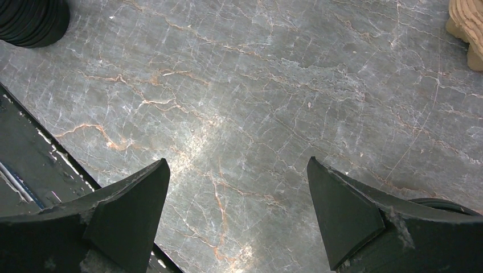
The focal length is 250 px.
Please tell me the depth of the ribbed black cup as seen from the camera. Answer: 10.9 inches
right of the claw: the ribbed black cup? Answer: nope
